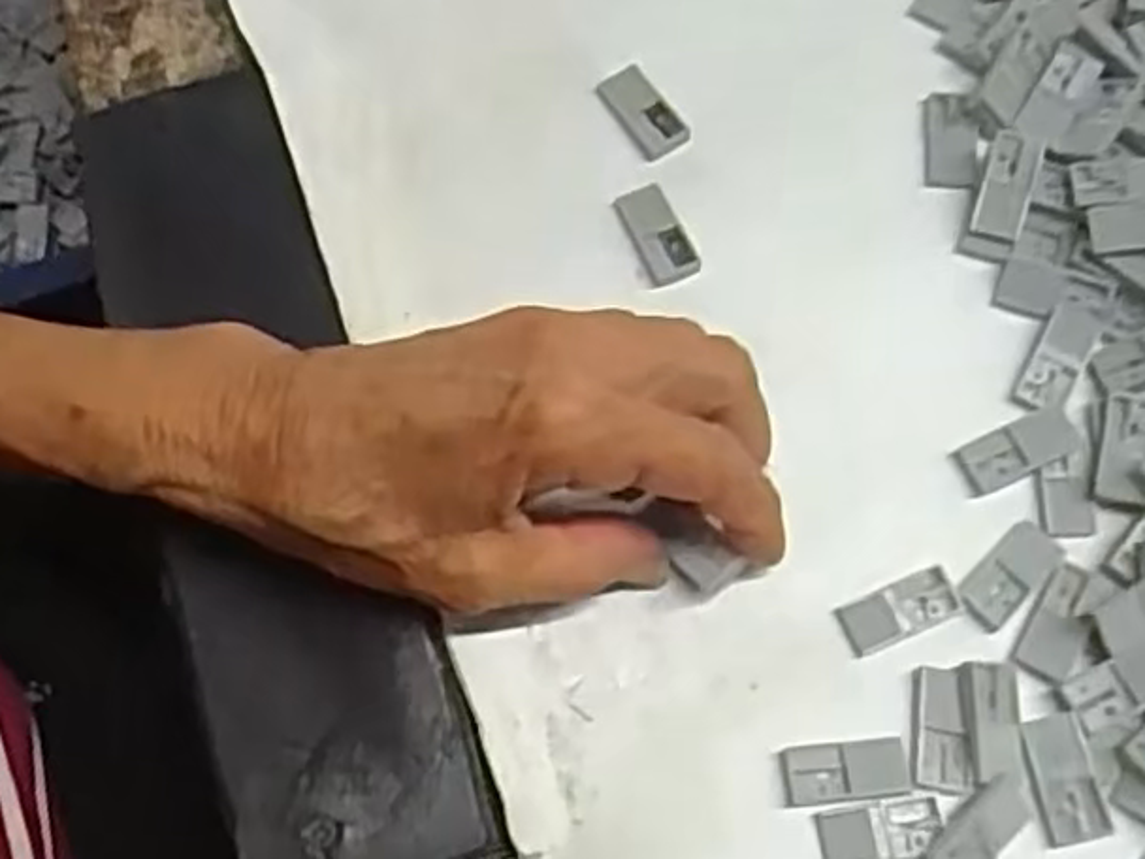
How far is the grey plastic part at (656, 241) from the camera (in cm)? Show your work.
Edge pixels: (636, 189), (682, 280)
True size: about 2.8 cm
Apparent size = sqrt((682 - 636)^2 + (280 - 189)^2) = 102 px
Focal length: about 1220 px
Depth = focal length * true size / apparent size = 1220 * 2.8 / 102 = 33.5 cm
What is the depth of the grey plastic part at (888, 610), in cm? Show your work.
Edge pixels: (844, 637), (952, 587)
True size: about 2.9 cm
Apparent size = sqrt((952 - 844)^2 + (637 - 587)^2) = 119 px
Depth = focal length * true size / apparent size = 1220 * 2.9 / 119 = 29.7 cm
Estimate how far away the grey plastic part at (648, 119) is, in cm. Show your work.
Edge pixels: (614, 73), (673, 150)
True size: about 2.7 cm
Apparent size = sqrt((673 - 614)^2 + (150 - 73)^2) = 97 px
Depth = focal length * true size / apparent size = 1220 * 2.7 / 97 = 34.0 cm
